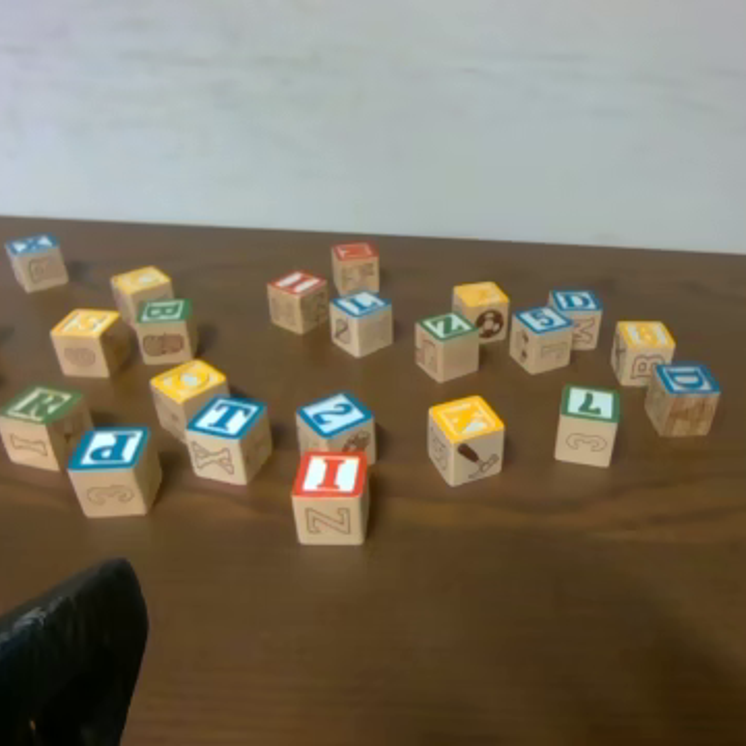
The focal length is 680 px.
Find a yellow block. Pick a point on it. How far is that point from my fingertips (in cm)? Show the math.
Where the fingertips would meet: at (471, 617), depth ≈ 9.5 cm
Yellow block: at (467, 417), depth ≈ 33.7 cm
Forward = object depth − fingertip depth = 33.7 − 9.5 = 24.2 cm
Right of the fingertips ≈ -0.2 cm
Down from the fingertips ≈ -1.1 cm
Distance = √(forward² + right² + down²) = √(24.2² + (-0.2)² + (-1.1)²) = 24.2 cm
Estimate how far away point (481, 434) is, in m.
0.328
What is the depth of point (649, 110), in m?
0.542
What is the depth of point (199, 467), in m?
0.332
